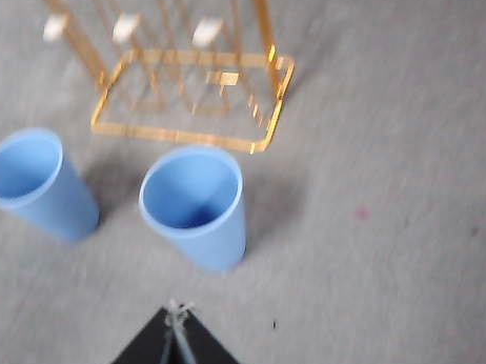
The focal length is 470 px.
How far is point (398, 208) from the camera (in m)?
0.43
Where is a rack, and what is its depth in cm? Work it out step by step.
Pixel: (181, 72)
Endpoints: (81, 64), (295, 64)
Size in pixels = 295 − 81 = 214 px
True size ≈ 24.2 cm
Depth = focal length × true size ÷ size in pixels = 470 × 24.2 ÷ 214 = 53.1 cm
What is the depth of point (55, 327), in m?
0.47
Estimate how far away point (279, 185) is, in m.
0.47
